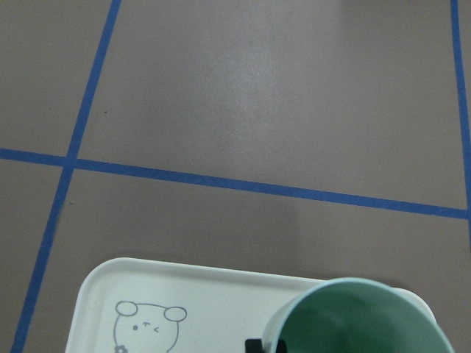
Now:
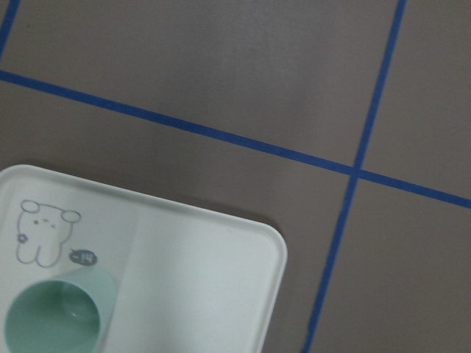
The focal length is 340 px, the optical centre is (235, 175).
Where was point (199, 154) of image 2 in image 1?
[304, 218]
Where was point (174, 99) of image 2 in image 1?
[267, 164]
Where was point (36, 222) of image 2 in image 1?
[135, 327]
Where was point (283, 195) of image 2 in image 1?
[406, 251]
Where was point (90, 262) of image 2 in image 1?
out of view
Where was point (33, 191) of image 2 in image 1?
[129, 289]
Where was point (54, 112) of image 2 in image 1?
[143, 195]
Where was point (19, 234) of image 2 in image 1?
[117, 346]
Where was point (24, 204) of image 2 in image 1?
[119, 307]
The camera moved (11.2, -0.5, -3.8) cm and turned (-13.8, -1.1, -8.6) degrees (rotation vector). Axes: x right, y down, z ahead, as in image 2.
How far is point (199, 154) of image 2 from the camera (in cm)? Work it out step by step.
Same point in image 1: (304, 218)
Lens distortion: small
Without the rotation = (304, 218) rotated by (13.8, 1.1, 8.6) degrees = (309, 146)
Disparity in x = 309 − 199 = 110 px
Pixels from centre = 309 − 235 = 74 px
Depth = (focal length × move right − pixels from centre × move ahead) / disparity = (340 × 11.2 − 74 × (-3.8)) / 110 = (3808 − (-281.2)) / 110 = 4089.2 / 110 = 37.2 cm
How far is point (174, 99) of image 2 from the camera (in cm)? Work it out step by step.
Same point in image 1: (267, 164)
Lens distortion: small
Without the rotation = (267, 164) rotated by (13.8, 1.1, 8.6) degrees = (283, 86)
Disparity in x = 283 − 174 = 109 px
Pixels from centre = 283 − 235 = 48 px
Depth = (focal length × move right − pixels from centre × move ahead) / disparity = (340 × 11.2 − 48 × (-3.8)) / 109 = (3808 − (-182.4)) / 109 = 3990.4 / 109 = 36.6 cm
